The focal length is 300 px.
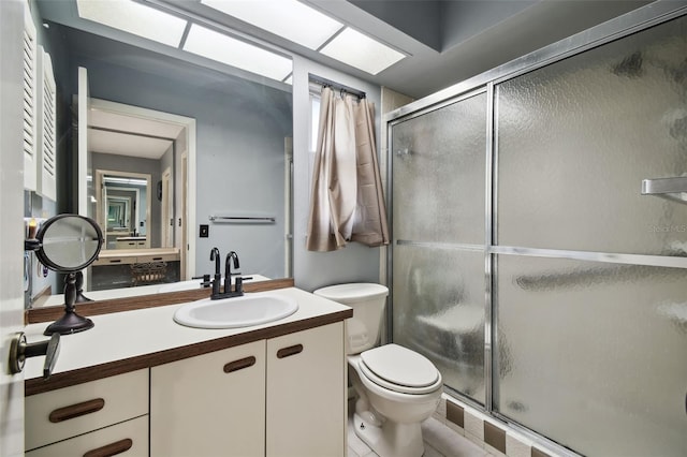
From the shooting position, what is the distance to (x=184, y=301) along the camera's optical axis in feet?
4.73

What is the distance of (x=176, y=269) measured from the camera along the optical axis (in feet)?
4.82

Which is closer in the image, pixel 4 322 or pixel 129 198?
pixel 4 322

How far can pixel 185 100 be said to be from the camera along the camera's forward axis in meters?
1.49

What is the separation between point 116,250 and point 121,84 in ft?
2.41

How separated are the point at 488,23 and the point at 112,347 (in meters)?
2.16

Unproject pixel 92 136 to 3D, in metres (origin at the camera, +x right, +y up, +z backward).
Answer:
(-1.06, 0.39, -1.26)

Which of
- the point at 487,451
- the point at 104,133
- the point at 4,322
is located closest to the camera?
the point at 4,322

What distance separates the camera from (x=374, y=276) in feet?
7.39

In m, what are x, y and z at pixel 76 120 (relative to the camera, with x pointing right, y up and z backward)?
(-1.09, 0.44, -1.22)

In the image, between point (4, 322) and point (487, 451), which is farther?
point (487, 451)

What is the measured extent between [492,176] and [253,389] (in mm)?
1502

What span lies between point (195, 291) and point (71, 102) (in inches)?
36.9

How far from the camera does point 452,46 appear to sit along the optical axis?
1.76 metres

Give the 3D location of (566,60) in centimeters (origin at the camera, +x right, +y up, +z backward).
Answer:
(99, 75, -133)

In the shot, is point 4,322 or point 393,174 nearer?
point 4,322

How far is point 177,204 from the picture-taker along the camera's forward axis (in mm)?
1461

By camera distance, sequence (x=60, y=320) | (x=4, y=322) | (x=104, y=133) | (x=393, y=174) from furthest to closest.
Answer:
(x=393, y=174) → (x=104, y=133) → (x=60, y=320) → (x=4, y=322)

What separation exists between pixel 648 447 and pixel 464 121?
65.1 inches

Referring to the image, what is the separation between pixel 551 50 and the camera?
4.45 ft

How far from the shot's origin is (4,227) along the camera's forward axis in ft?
1.43

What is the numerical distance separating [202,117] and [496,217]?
162cm

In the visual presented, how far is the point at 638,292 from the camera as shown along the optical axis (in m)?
1.16
